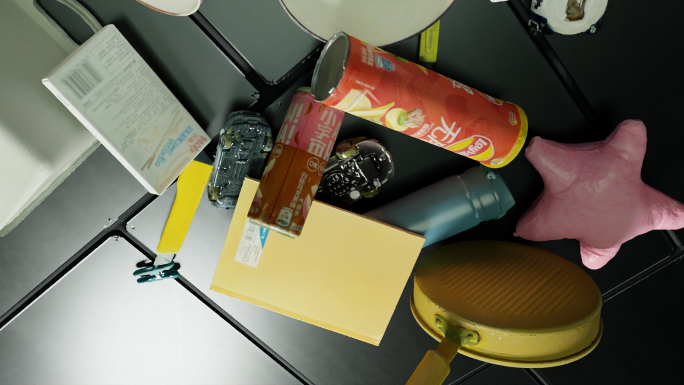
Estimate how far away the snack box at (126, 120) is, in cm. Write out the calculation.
Edges: (74, 50), (187, 166)
Actual size across the line of sight ≈ 16.2 cm
Size in pixels = sqrt((187 - 74)^2 + (166 - 50)^2) = 162 px
Focal length ≈ 580 px
Distance from the camera = focal length * actual size / size in pixels = 580 * 16.2 / 162 = 58.0 cm
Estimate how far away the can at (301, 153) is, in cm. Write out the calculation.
Edges: (319, 101), (270, 229)
Actual size across the line of sight ≈ 13.9 cm
Size in pixels = sqrt((319 - 270)^2 + (229 - 101)^2) = 137 px
Distance from the camera = focal length * actual size / size in pixels = 580 * 13.9 / 137 = 58.8 cm
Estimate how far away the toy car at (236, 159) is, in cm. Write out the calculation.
Edges: (252, 111), (229, 209)
Actual size across the line of sight ≈ 11.0 cm
Size in pixels = sqrt((252 - 229)^2 + (209 - 111)^2) = 101 px
Distance from the camera = focal length * actual size / size in pixels = 580 * 11.0 / 101 = 63.2 cm
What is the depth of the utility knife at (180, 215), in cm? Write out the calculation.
Edges: (203, 152), (161, 264)
Actual size across the line of sight ≈ 13.9 cm
Size in pixels = sqrt((203 - 161)^2 + (264 - 152)^2) = 120 px
Distance from the camera = focal length * actual size / size in pixels = 580 * 13.9 / 120 = 67.2 cm
